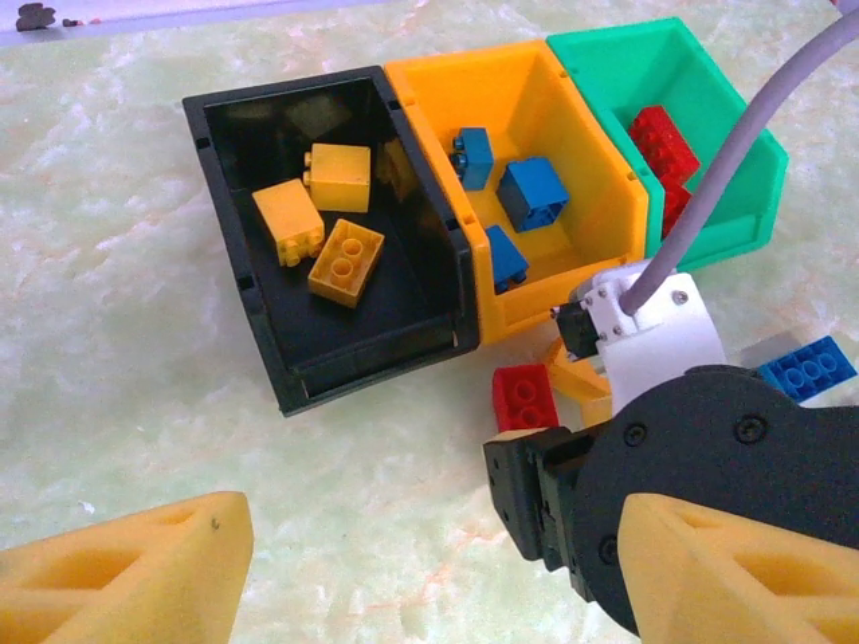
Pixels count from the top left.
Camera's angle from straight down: 25°
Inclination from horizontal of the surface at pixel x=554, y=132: 89°
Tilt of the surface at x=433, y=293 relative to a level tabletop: 87°
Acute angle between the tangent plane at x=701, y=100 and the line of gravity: 3°
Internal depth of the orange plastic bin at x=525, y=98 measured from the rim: 76 mm
